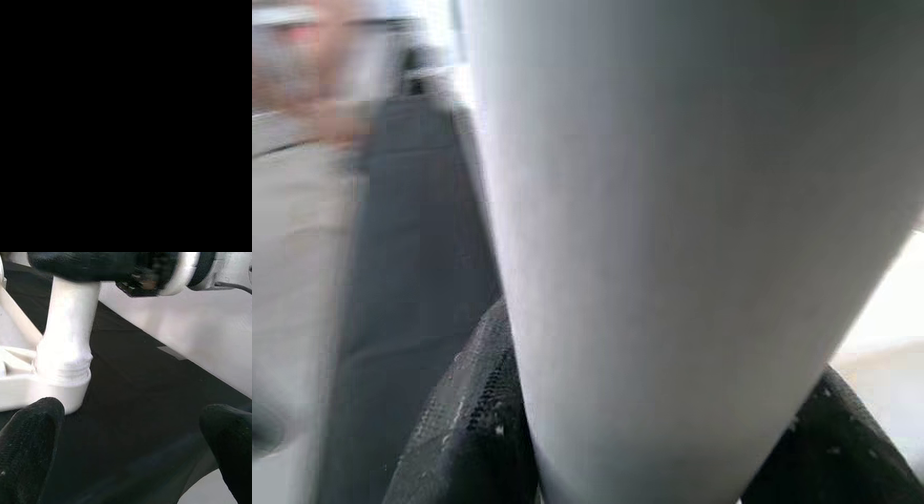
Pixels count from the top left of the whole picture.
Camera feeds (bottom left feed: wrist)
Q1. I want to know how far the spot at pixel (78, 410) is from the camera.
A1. About 0.263 metres.

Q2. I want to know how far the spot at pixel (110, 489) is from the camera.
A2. About 0.198 metres.

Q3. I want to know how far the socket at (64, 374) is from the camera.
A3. About 0.216 metres.

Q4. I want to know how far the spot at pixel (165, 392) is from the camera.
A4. About 0.364 metres.

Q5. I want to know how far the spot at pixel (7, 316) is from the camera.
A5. About 0.389 metres.

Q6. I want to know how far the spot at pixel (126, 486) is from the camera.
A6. About 0.209 metres.

